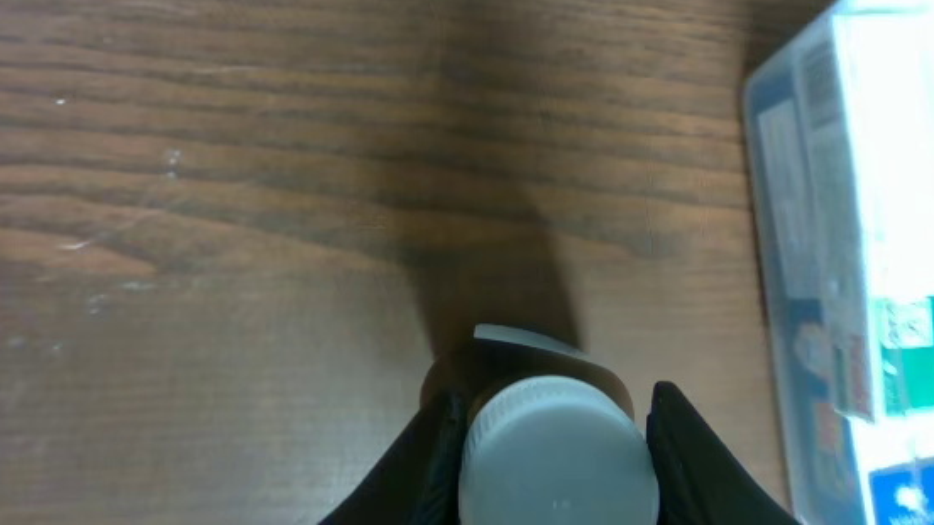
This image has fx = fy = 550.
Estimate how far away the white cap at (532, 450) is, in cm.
7.8
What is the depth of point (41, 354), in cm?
17.1
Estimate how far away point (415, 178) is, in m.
0.197
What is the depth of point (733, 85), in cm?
22.2
